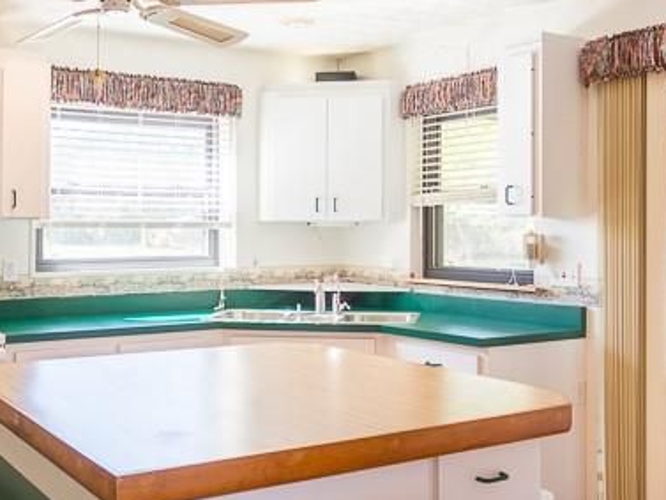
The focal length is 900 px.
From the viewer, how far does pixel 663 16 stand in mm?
3800

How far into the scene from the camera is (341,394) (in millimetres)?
2167

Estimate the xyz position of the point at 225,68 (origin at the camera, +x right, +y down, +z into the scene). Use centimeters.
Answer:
(-62, -104, 512)

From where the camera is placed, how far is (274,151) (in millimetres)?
5152

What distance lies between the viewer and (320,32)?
15.7ft

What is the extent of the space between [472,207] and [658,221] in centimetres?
121

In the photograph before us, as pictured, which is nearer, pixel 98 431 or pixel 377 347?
pixel 98 431

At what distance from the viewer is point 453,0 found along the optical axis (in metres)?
4.20

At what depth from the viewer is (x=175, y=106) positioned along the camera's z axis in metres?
4.85

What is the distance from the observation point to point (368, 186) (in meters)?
5.03

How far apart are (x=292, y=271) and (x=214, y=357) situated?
2663mm

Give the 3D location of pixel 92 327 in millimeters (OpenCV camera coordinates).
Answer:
(-1130, 362, 4171)

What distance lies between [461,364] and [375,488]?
7.08ft

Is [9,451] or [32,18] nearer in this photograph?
[9,451]

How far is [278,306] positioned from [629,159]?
2155mm

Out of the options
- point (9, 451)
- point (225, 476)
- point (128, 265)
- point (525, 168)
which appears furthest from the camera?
point (128, 265)

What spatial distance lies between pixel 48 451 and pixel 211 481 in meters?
0.38

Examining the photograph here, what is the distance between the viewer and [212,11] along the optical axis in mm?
4182

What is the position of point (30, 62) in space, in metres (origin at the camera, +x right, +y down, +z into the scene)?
(-1.43, -0.88, 4.16)

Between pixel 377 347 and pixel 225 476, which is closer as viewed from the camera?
pixel 225 476

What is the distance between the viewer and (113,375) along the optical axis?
2.38 metres

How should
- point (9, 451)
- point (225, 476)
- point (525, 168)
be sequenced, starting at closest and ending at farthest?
point (225, 476) < point (9, 451) < point (525, 168)

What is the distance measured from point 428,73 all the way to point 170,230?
1.67 metres
